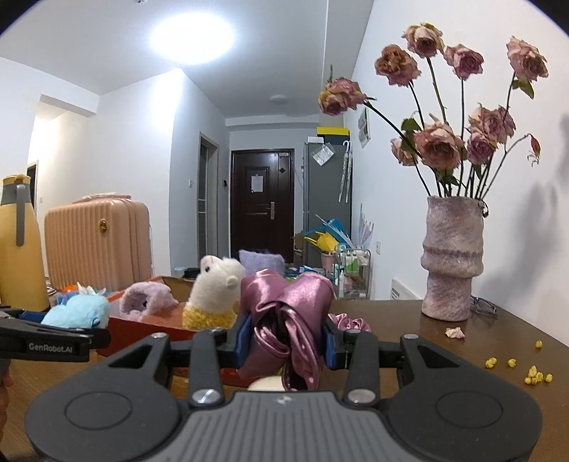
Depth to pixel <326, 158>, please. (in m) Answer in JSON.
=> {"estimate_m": 2.89}
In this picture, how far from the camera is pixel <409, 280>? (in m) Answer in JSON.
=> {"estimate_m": 1.21}
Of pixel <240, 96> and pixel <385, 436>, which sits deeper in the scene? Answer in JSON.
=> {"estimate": "pixel <240, 96>"}
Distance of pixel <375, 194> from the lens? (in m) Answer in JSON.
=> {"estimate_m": 1.87}
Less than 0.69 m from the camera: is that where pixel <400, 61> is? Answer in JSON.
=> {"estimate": true}
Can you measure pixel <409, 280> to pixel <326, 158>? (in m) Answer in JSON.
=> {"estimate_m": 2.10}
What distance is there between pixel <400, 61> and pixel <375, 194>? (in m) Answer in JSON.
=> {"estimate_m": 1.65}
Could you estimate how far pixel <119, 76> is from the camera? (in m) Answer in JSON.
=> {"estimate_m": 2.19}
